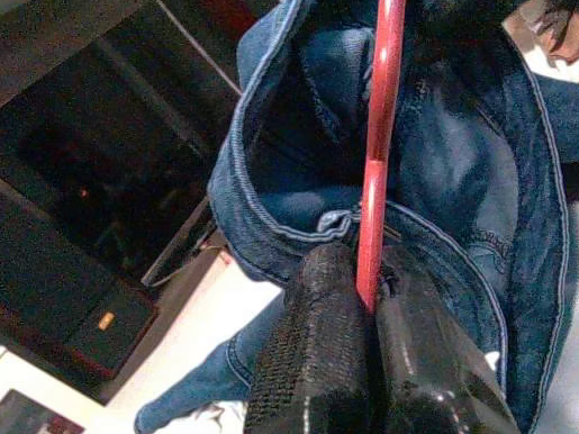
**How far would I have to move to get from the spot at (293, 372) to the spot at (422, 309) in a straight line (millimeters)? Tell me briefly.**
About 22 mm, straight-line.

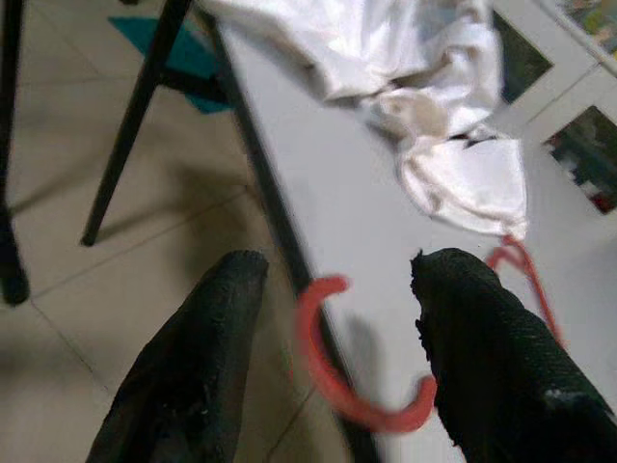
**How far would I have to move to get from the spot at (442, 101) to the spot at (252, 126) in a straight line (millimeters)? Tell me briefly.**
About 175 mm, straight-line.

